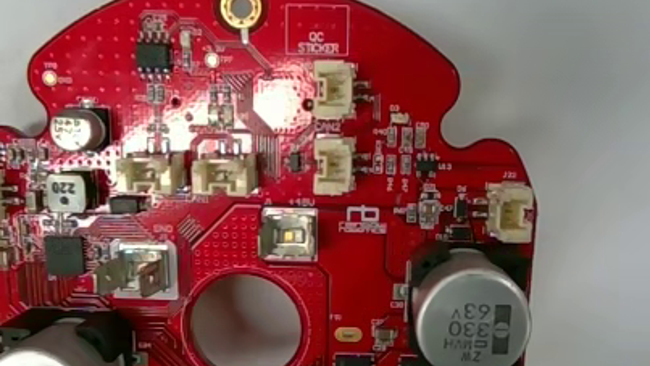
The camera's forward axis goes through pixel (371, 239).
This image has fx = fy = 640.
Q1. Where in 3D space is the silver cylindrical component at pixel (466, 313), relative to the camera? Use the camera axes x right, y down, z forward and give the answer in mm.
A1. [14, 11, 94]

